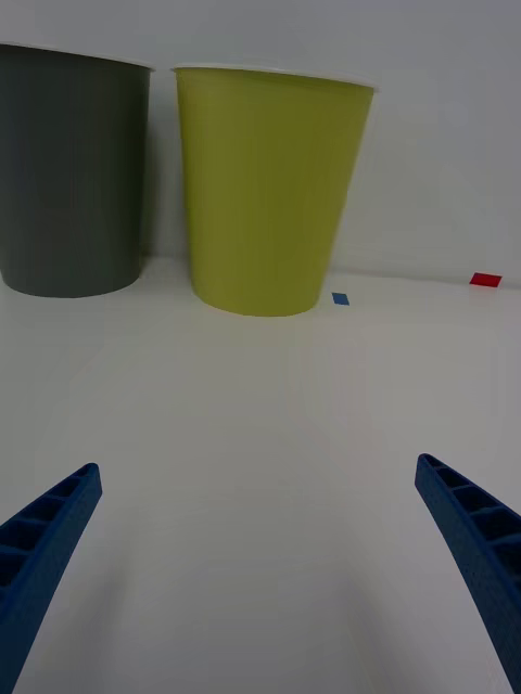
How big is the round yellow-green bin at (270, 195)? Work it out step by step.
Real size ≈ 22.7 cm
Edge pixels: (253, 316), (274, 73)
Size in the image = √((274 - 253)² + (316 - 73)²) = 244 px
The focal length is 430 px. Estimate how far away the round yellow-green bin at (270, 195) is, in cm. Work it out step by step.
Distance from the camera = focal length × real size / size in the image = 430 × 22.7 / 244 = 40.0 cm
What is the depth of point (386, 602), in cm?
20.3
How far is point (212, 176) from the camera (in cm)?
40.4
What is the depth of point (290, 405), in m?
0.333
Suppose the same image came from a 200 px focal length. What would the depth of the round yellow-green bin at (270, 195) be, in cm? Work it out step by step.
Distance from the camera = focal length × real size / size in the image = 200 × 22.7 / 244 = 18.6 cm
